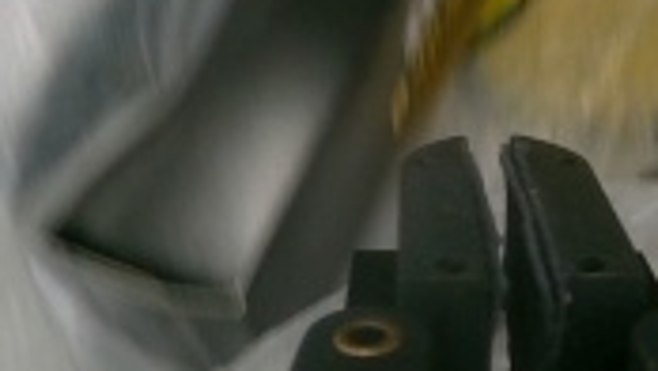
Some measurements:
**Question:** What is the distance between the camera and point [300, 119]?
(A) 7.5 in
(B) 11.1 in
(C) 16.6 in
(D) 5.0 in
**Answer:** D

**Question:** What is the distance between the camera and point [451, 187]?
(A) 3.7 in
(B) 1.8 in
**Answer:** A

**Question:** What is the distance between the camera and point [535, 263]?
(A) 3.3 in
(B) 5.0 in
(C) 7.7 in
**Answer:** A

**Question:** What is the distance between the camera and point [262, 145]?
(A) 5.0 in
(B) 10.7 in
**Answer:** A

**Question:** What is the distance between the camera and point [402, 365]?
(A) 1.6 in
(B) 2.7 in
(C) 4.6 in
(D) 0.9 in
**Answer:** B

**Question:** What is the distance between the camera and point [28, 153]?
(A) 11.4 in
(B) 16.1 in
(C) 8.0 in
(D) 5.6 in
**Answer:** C

